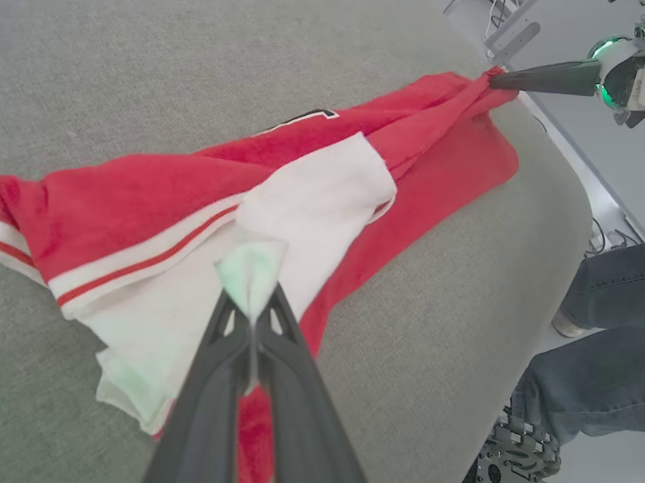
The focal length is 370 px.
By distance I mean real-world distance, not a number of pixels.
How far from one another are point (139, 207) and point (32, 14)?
0.168 m

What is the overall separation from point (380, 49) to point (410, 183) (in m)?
0.141

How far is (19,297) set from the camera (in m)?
0.135

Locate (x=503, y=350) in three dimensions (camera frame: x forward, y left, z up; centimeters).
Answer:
(27.7, -12.2, -7.3)

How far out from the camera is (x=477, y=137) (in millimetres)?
360

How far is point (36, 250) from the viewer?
0.129 metres

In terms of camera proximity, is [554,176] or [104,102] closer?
[104,102]

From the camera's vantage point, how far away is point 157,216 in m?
0.153

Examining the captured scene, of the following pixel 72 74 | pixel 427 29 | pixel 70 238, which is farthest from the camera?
pixel 427 29

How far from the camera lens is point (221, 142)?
216 millimetres

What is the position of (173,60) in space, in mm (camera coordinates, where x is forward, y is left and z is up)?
(226, 97, 121)

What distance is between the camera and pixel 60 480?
0.124m

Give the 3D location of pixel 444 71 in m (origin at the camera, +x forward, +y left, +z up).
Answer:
(0.371, -0.117, 0.166)

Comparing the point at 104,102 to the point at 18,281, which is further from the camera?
the point at 104,102

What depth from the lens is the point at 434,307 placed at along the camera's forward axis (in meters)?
0.256

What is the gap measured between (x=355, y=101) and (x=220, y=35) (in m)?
0.114

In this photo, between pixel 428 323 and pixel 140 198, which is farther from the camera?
pixel 428 323

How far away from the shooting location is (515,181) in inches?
14.18

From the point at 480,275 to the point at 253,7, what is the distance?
0.274 m

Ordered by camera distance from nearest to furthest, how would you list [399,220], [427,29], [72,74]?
[72,74], [399,220], [427,29]

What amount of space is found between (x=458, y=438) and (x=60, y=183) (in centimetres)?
25.1

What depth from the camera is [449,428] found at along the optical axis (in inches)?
9.08

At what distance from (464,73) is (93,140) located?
1.170 ft
